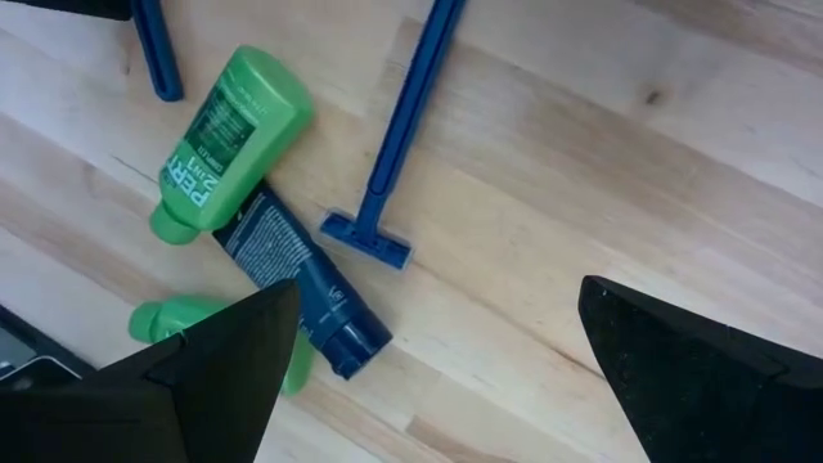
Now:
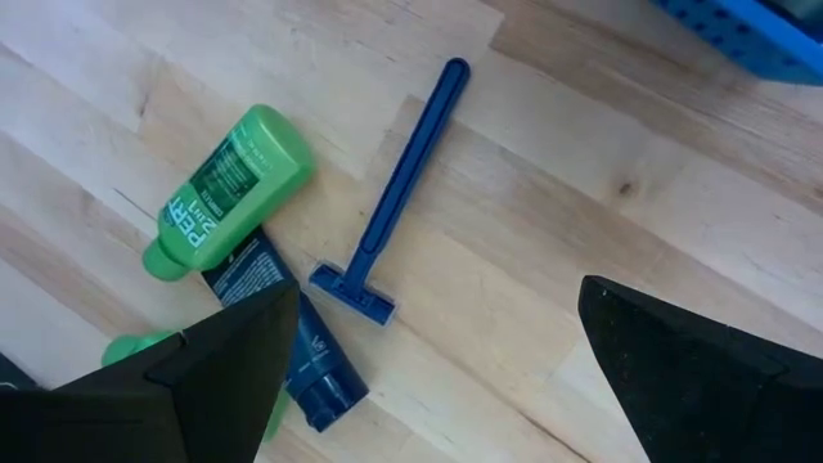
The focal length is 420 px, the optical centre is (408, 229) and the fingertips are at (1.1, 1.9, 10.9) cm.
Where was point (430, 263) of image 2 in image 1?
[444, 200]
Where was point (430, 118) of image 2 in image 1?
[430, 40]
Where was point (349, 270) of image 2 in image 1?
[359, 216]
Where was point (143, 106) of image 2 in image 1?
[127, 63]
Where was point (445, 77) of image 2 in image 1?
out of view
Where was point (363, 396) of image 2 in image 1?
[386, 342]
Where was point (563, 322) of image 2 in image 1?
[592, 250]
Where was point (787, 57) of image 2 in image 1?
out of view
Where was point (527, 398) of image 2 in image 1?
[556, 331]
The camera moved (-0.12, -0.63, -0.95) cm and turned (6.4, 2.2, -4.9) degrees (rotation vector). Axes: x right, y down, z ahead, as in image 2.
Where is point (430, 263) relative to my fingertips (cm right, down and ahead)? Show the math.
Match in image 1: (444, 200)
Lens distortion: small
With the camera's turn undone = (444, 200) rotated by (-6.4, -2.2, 4.9) degrees = (428, 249)
Shift in y = 249 − 263 = -14 px
Pixels from centre = 249 − 229 = 20 px
Depth = (focal length × move down − pixels from centre × move ahead) ÷ shift = (420 × (-0.63) − 20 × (-0.95)) ÷ (-14) = (-264.6 − (-19)) ÷ (-14) = -245.6 ÷ (-14) = 17.5 cm
Right of the camera = (x − centre x) × depth ÷ focal length = (430 − 408) × 17.5 ÷ 420 = 0.9 cm
Down from the camera = (y − centre y) × depth ÷ focal length = (263 − 229) × 17.5 ÷ 420 = 1.4 cm
Offset = (right, down, depth) − fingertips = (0.9, 1.4, 17.5) − (1.1, 1.9, 10.9) = (-0.2, -0.5, 6.6) cm
Would closing now pinch that exact spot? no
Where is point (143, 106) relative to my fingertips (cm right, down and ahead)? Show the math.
Match in image 1: (127, 63)
Lens distortion: small
With the camera's turn undone = (127, 63) rotated by (-6.4, -2.2, 4.9) degrees = (128, 88)
Shift in y = 88 − 106 = -18 px
Pixels from centre = 88 − 229 = -141 px
Depth = (focal length × move down − pixels from centre × move ahead) ÷ shift = (420 × (-0.63) − (-141) × (-0.95)) ÷ (-18) = (-264.6 − 133.95) ÷ (-18) = -398.55 ÷ (-18) = 22.1 cm
Right of the camera ≈ -14.1 cm
Down from the camera ≈ -6.6 cm
Offset = (right, down, depth) − fingertips = (-14.1, -6.6, 22.1) − (1.1, 1.9, 10.9) = (-15.2, -8.5, 11.2) cm
Would closing now pinch that exact spot? no
